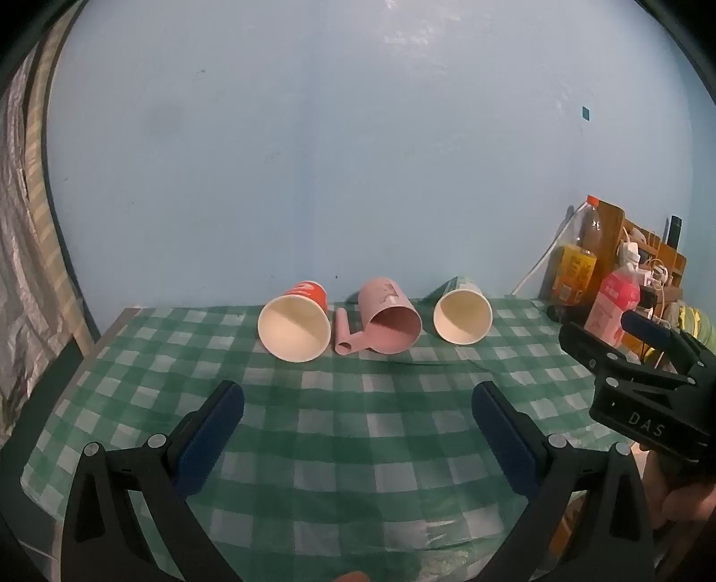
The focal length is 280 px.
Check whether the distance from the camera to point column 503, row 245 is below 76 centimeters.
Yes

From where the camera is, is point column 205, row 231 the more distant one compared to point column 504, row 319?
No

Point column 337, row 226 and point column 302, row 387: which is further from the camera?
point column 337, row 226

